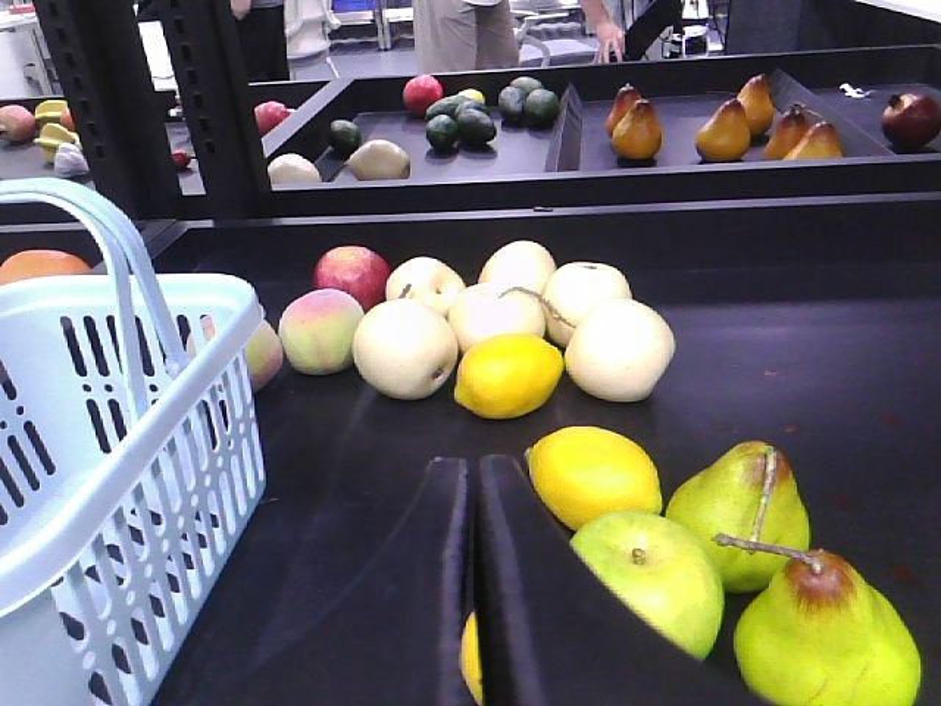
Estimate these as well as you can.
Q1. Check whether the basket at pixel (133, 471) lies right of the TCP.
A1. No.

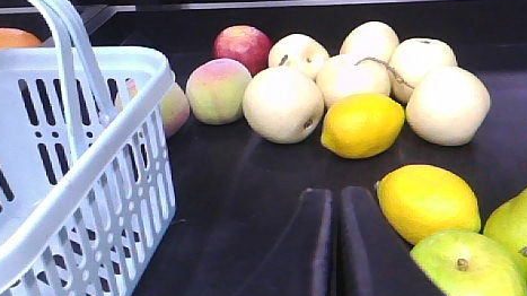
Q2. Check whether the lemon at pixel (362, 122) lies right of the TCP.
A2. Yes.

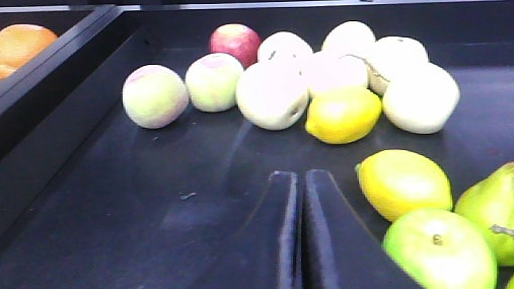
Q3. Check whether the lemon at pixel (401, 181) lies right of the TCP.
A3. Yes.

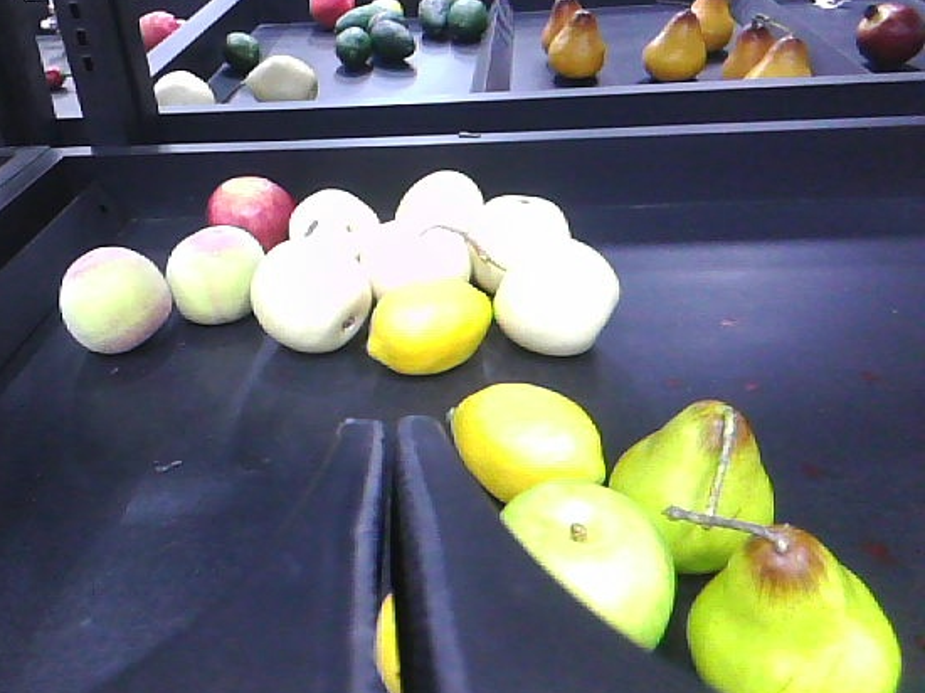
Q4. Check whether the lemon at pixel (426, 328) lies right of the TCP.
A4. Yes.

